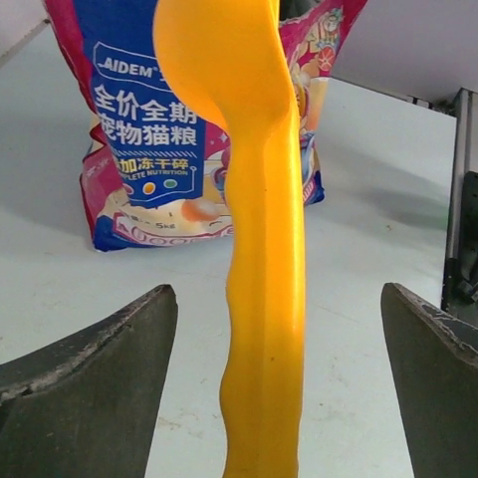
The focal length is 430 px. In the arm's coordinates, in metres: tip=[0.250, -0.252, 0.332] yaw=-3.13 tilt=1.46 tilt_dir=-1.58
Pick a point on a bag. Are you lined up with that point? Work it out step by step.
Bag: at (155, 159)
Going straight down, the gripper lands at: (274, 291)
Gap right in the picture ≈ -0.084 m
Gap up in the picture ≈ 0.186 m
Picture right, in the arm's axes = (cos(yaw), sin(yaw)) = (cos(-3.13), sin(-3.13)) = (-1.000, -0.012)
Picture up, in the arm's axes = (-sin(yaw), cos(yaw)) = (0.012, -1.000)
Move = gap right × picture right + gap up × picture up = -0.084 × (-1.000, -0.012) + 0.186 × (0.012, -1.000) = (0.086, -0.185) m
New position = tip + move = (0.250, -0.252) + (0.086, -0.185) = (0.336, -0.437) m
Distance to move = √(0.086² + (-0.185)²) = 0.204 m
Lined up (within 0.02 m)? 0.204 ≥ 0.02, so no
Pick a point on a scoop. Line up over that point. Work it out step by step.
Scoop: at (217, 40)
Going straight down, the gripper lands at: (274, 291)
Gap right in the picture ≈ -0.024 m
Gap up in the picture ≈ 0.052 m
Picture right, in the arm's axes = (cos(yaw), sin(yaw)) = (cos(-3.13), sin(-3.13)) = (-1.000, -0.012)
Picture up, in the arm's axes = (-sin(yaw), cos(yaw)) = (0.012, -1.000)
Move = gap right × picture right + gap up × picture up = -0.024 × (-1.000, -0.012) + 0.052 × (0.012, -1.000) = (0.025, -0.052) m
New position = tip + move = (0.250, -0.252) + (0.025, -0.052) = (0.275, -0.304) m
Distance to move = √(0.025² + (-0.052)²) = 0.058 m
Lined up before moving (within 0.02 m)? 0.058 ≥ 0.02, so no
